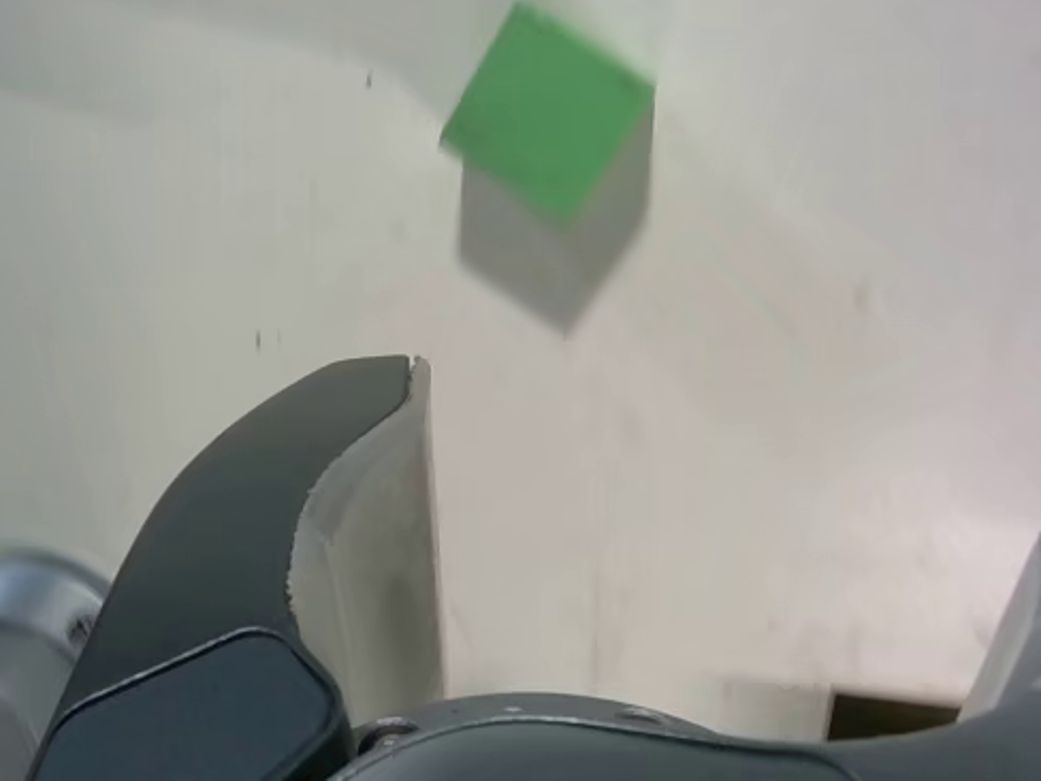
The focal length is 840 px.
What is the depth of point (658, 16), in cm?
22.7
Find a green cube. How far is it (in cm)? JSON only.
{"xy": [547, 112], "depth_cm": 20.6}
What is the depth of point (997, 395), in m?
0.24
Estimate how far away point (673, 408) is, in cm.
26.2
